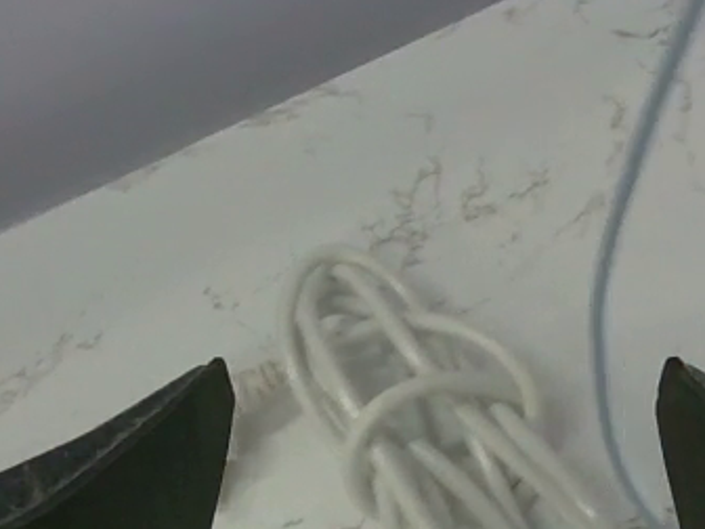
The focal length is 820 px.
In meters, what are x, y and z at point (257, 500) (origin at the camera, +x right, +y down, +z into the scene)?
(-0.033, 0.084, 0.298)

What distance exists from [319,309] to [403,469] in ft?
0.232

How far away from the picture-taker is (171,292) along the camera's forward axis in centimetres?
36.6

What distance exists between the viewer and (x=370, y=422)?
0.251m

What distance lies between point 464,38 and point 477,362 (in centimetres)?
17.7

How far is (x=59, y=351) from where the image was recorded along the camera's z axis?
370mm

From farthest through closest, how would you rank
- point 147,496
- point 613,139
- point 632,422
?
point 613,139 → point 632,422 → point 147,496

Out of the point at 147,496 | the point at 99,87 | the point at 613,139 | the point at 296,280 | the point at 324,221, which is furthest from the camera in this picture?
the point at 99,87

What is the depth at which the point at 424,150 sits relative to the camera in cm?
36.2

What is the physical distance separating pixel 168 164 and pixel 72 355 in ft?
0.341

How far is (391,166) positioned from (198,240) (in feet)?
0.304

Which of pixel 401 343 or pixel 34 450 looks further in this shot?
pixel 34 450

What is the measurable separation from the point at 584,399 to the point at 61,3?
0.989 feet

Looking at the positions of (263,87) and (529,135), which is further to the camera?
(263,87)

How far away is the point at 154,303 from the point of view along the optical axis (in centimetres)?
36.7

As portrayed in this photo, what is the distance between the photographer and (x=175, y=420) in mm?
126

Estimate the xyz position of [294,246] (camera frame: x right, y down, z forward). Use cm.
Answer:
(-2.4, -0.8, 35.7)

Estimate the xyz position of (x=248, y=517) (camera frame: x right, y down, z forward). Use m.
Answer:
(-0.036, 0.090, 0.295)

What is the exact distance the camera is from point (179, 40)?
0.431 metres

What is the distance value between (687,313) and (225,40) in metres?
0.277

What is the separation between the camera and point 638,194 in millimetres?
311

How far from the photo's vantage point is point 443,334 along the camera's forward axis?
286 millimetres

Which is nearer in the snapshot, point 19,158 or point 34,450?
point 34,450
